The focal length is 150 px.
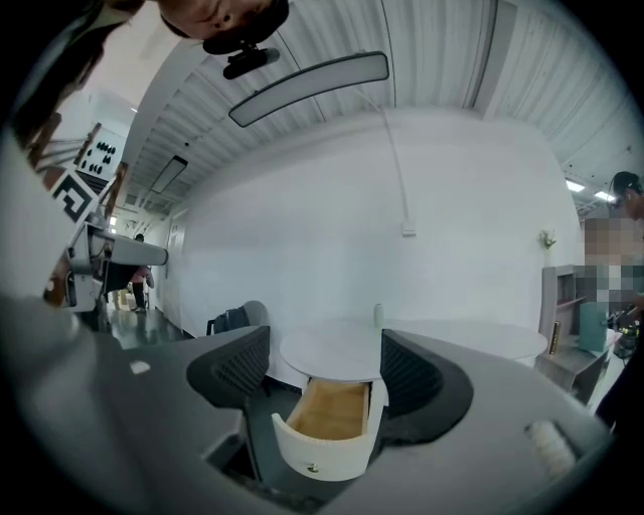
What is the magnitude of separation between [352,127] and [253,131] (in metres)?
1.07

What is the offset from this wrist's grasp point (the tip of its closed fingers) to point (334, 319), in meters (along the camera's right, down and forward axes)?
(0.065, 0.376, 0.867)

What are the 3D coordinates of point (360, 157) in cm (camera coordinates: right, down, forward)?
(27.6, -78.2, 106.8)

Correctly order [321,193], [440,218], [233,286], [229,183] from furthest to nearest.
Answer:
1. [229,183]
2. [233,286]
3. [321,193]
4. [440,218]

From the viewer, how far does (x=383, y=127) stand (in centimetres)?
103.4

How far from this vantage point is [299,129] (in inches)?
52.65

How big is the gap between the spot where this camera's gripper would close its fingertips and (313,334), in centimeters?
65.7

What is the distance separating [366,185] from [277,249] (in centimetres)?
85.2

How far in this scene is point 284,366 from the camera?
1055mm

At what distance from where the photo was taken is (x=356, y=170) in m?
1.06

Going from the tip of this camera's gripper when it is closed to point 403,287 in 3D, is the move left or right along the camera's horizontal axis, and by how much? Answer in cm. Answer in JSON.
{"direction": "right", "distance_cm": 48.3}

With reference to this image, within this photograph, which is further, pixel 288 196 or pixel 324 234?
pixel 288 196

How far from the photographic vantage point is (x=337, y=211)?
1.07 m

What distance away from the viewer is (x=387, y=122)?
1.03 meters

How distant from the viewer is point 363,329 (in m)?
0.74

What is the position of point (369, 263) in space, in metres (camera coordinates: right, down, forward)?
(0.283, 0.048, 0.955)

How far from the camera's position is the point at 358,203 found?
3.376ft

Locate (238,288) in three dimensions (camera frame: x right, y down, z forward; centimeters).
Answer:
(-81.8, 30.7, 129.9)

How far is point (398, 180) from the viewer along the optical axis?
0.95 meters

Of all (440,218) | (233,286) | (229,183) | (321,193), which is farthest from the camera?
(229,183)

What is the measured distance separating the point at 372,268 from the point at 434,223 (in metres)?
0.50

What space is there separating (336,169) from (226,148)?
1507mm

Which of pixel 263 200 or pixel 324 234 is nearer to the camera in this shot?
pixel 324 234

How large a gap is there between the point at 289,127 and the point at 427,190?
1484 mm

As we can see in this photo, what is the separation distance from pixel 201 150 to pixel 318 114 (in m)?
1.53

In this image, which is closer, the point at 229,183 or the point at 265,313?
the point at 265,313

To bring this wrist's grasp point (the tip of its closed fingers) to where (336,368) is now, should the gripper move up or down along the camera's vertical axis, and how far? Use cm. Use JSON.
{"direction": "down", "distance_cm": 29.2}
